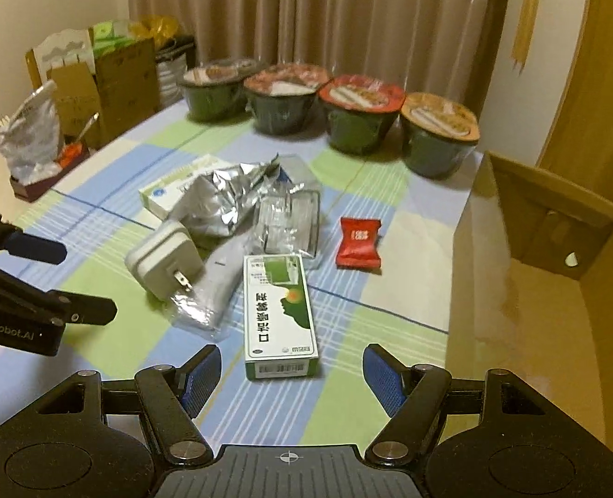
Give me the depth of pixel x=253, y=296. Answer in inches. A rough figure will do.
11 in.
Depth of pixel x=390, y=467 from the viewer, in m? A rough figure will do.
The camera is 0.05 m from pixel x=390, y=467.
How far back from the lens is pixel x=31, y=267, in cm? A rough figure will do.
32 cm from the camera.
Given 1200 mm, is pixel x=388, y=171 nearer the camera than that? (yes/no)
Yes.
